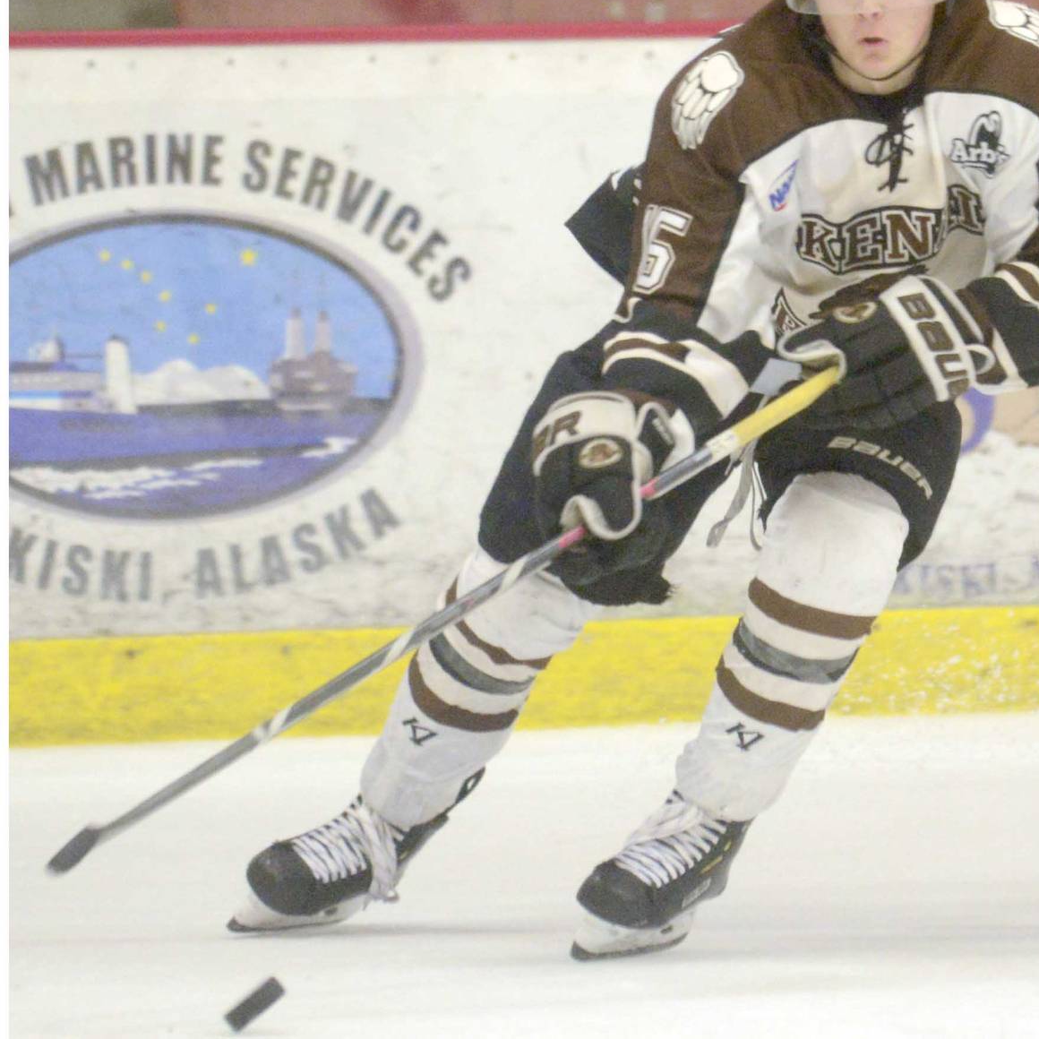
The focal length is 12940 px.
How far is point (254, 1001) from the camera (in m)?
15.120
